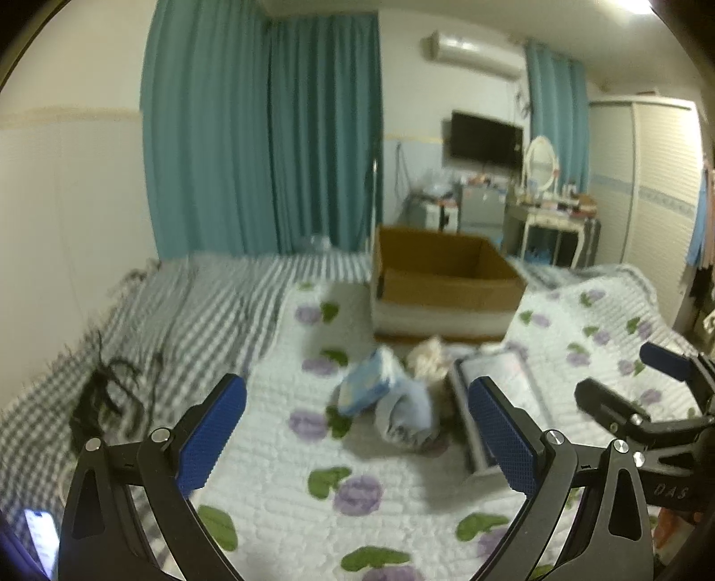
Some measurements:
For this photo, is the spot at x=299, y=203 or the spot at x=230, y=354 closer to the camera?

The spot at x=230, y=354 is closer to the camera.

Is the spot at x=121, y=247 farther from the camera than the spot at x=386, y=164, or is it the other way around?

Looks like the spot at x=386, y=164.

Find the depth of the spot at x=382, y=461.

About 24 centimetres from the camera.

